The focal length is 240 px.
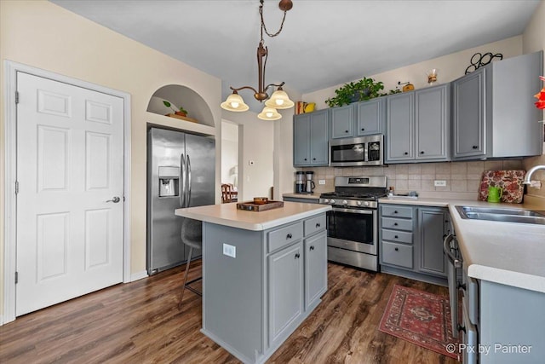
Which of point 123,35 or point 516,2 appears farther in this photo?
point 123,35

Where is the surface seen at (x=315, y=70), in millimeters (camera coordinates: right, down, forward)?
(608, -1577, 3402)

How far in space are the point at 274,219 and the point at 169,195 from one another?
6.68ft

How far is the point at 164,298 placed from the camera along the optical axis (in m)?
2.31

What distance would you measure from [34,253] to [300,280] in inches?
89.5

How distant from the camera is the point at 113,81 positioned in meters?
2.55

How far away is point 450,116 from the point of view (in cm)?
275

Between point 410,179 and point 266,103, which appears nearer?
point 266,103

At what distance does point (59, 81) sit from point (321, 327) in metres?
3.11

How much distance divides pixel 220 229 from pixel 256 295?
1.61 ft

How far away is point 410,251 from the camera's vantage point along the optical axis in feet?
8.94

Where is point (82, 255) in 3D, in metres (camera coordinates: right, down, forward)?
(-1.86, 0.72, 2.35)

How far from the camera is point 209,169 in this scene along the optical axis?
345 centimetres

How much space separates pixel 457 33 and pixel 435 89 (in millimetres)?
555

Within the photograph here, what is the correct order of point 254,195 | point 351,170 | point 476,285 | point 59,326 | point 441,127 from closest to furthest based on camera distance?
point 476,285, point 59,326, point 441,127, point 351,170, point 254,195

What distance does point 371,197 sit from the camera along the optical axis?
301 centimetres

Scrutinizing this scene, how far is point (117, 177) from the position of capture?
2.60 m

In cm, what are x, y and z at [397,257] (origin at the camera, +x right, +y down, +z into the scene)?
(146, 89, 281)

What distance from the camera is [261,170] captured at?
6.41m

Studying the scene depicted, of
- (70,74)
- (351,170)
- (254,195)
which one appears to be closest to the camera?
(70,74)

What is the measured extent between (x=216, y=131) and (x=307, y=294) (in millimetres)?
2639

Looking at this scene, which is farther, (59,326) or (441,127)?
(441,127)

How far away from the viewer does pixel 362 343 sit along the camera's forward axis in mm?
1699
